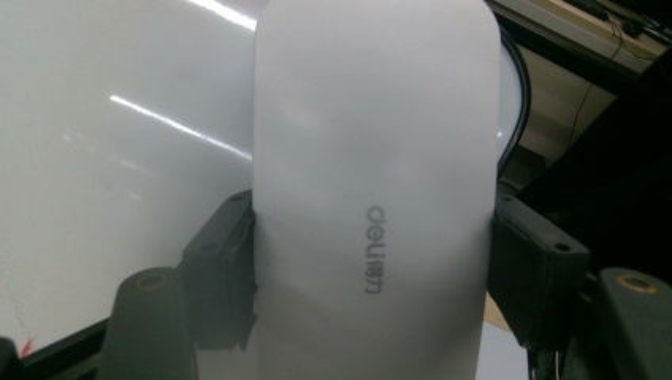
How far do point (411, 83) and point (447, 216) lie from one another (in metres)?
0.033

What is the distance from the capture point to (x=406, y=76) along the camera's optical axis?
3.22 inches

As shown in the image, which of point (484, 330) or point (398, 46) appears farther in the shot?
point (484, 330)

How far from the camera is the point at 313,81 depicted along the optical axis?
82mm

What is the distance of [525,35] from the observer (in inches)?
31.98

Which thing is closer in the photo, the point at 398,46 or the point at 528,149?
the point at 398,46

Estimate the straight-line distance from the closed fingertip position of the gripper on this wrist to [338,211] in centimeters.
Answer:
3.1

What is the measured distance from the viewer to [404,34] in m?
0.082

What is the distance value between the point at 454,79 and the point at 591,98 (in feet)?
4.869

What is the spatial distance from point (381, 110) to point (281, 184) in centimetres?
3.0

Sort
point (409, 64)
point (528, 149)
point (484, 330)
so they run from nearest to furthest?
point (409, 64) → point (484, 330) → point (528, 149)

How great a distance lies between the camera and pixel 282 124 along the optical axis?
0.271 feet

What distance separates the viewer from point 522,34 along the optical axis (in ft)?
2.665

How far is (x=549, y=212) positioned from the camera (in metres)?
1.228

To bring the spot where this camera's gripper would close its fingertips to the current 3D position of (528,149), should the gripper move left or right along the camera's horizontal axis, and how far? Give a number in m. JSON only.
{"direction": "right", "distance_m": 0.826}

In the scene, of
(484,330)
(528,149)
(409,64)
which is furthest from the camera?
(528,149)

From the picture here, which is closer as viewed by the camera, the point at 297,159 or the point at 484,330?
the point at 297,159

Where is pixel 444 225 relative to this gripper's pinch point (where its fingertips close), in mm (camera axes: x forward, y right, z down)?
(-28, 18, 2)

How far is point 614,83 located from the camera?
855mm

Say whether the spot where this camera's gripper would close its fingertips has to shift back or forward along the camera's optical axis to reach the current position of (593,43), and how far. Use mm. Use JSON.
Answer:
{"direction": "forward", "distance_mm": 928}

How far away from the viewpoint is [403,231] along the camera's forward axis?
8.4 centimetres

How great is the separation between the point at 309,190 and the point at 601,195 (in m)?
1.239

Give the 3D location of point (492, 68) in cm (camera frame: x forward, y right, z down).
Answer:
(8.3, 3.8, -2.9)

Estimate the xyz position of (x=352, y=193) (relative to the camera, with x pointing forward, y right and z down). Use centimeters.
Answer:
(8.3, 0.4, 0.1)

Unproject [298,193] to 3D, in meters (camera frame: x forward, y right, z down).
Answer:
(0.083, -0.009, 0.001)

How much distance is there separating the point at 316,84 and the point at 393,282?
5.2cm
